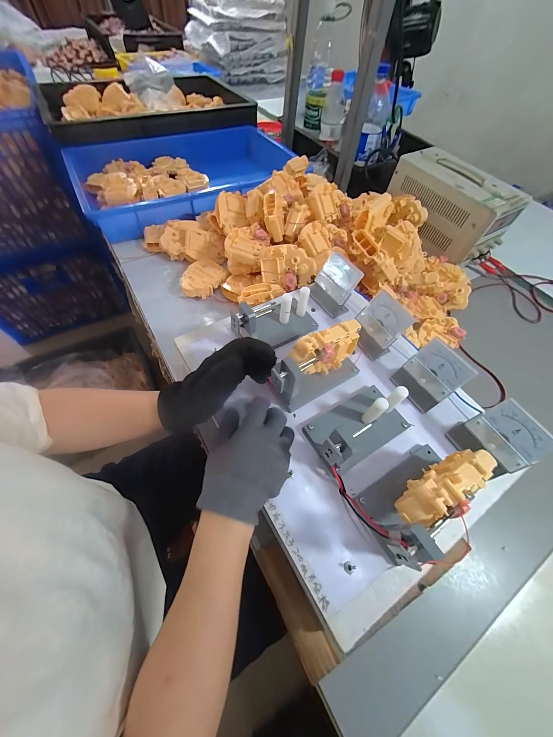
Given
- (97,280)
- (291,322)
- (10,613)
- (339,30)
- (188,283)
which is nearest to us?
(10,613)

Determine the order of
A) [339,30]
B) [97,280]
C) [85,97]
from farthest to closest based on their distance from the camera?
[97,280], [85,97], [339,30]

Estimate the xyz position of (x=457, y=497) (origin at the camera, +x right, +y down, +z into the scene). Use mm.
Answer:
(154, 110, 226)

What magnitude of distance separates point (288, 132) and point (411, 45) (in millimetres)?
1039

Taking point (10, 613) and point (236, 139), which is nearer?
point (10, 613)

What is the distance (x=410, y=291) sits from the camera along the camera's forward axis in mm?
534

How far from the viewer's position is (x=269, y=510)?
28.3 centimetres

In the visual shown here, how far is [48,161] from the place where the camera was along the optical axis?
3.050 ft

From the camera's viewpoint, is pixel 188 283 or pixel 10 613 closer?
pixel 10 613

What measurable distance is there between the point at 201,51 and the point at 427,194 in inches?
67.80

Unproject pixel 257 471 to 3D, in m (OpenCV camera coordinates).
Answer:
(-0.018, 0.100, 0.256)

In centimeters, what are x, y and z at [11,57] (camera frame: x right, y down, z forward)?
(-118.4, -139.2, 118.6)

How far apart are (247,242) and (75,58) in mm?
1952

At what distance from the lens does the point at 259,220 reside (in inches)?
20.70

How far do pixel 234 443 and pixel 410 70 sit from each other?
6.699ft

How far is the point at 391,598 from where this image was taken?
0.817 feet

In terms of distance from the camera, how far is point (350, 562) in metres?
0.262

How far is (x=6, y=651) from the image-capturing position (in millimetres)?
160

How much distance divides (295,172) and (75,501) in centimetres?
71.6

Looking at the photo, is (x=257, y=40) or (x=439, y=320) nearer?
(x=439, y=320)

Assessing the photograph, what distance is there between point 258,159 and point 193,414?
0.898 m

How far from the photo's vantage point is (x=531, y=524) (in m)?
0.399

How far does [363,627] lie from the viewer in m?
0.237
